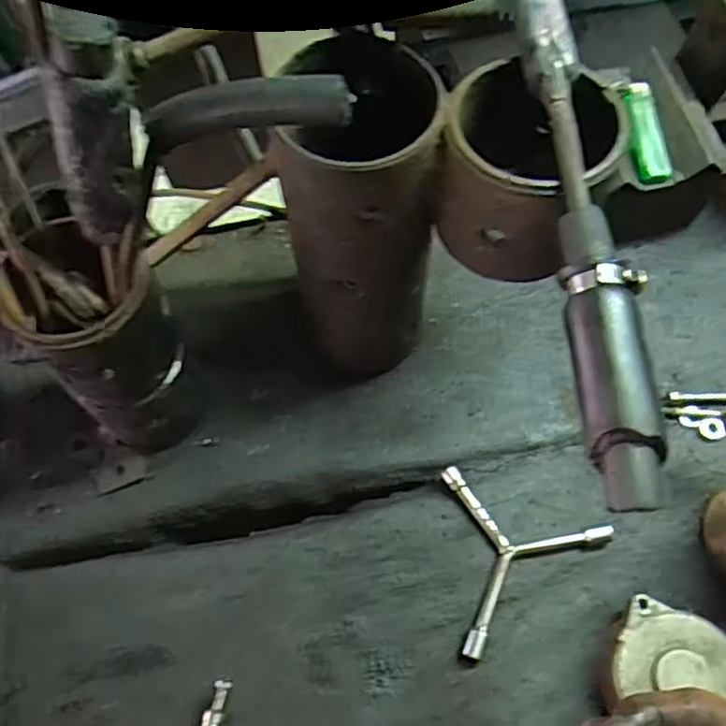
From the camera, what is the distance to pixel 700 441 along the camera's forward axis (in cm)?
49.7

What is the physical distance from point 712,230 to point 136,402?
1.580 ft

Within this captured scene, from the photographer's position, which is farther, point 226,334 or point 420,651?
point 226,334

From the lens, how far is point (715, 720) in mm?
278

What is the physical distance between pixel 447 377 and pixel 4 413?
0.337 metres

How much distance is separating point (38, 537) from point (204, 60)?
0.350 m

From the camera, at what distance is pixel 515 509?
1.586 ft

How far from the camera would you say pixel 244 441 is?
1.679 feet

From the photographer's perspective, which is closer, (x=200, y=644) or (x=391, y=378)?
(x=200, y=644)

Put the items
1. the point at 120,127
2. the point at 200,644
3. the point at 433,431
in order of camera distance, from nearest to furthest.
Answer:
the point at 120,127 < the point at 200,644 < the point at 433,431

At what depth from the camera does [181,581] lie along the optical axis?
0.464 m

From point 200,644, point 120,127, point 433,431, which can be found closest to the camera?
point 120,127

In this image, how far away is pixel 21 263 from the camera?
0.358 metres

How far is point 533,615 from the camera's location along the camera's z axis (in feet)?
1.520

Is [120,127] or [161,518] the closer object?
[120,127]

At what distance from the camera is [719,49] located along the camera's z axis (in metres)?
0.498

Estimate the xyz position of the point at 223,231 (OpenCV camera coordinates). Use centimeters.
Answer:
(-12.0, -11.2, 58.1)

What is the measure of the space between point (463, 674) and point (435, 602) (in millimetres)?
47

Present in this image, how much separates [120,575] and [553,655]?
297 millimetres

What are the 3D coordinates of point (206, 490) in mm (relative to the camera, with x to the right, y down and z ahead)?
(-115, 94, 500)

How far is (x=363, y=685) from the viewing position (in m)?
0.446

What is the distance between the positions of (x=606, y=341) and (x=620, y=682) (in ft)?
0.840

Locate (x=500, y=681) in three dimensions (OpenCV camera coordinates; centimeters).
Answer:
(9.0, 20.9, 44.6)
